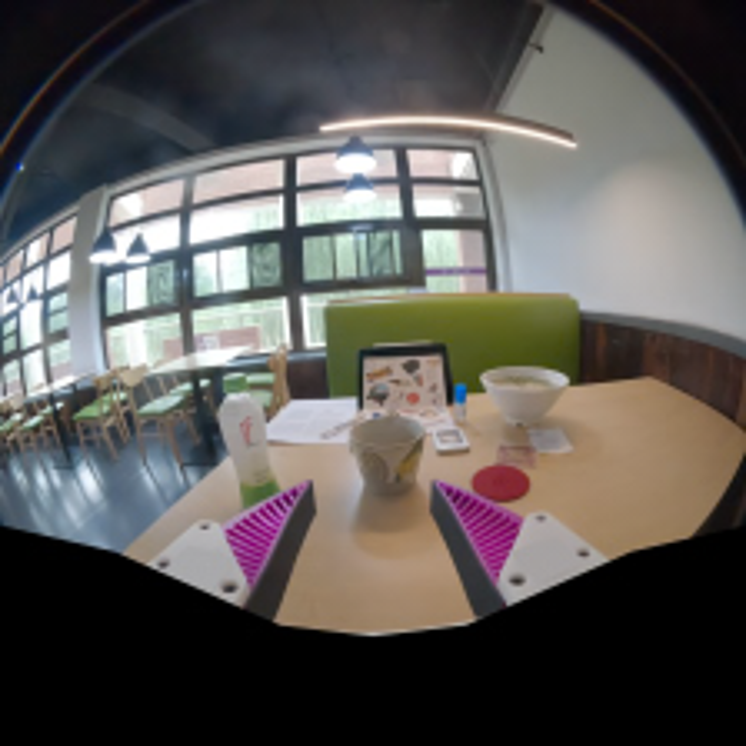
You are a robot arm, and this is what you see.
Question: Is the bottle located at x=248, y=447 closest to the right or left edge of the photo?
1. right
2. left
Answer: 2. left

Question: If a cursor moved straight across the picture from right to left, would it pass the white cup before the bottle located at x=248, y=447?
1. no
2. yes
Answer: 2. yes

